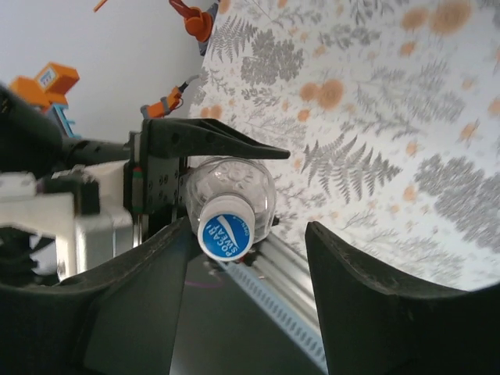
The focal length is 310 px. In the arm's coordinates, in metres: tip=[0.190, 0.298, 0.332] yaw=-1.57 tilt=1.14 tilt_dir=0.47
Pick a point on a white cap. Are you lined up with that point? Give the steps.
White cap: at (226, 230)
Spot straight below the gripper: (434, 217)
Error right in the picture ~ -0.013 m
Error up in the picture ~ -0.002 m
Picture right, in the arm's axes = (cos(yaw), sin(yaw)) = (cos(-1.57), sin(-1.57)) = (0.001, -1.000)
Picture up, in the arm's axes = (-sin(yaw), cos(yaw)) = (1.000, 0.001)
Move = error right * picture right + error up * picture up = -0.013 * (0.001, -1.000) + (-0.002) * (1.000, 0.001) = (-0.002, 0.013) m
New position = tip + move = (0.190, 0.298) + (-0.002, 0.013) = (0.188, 0.311) m
Distance to move = sqrt((-0.002)**2 + 0.013**2) = 0.013 m
Lined up (within 0.02 m)? 0.013 < 0.02, so yes
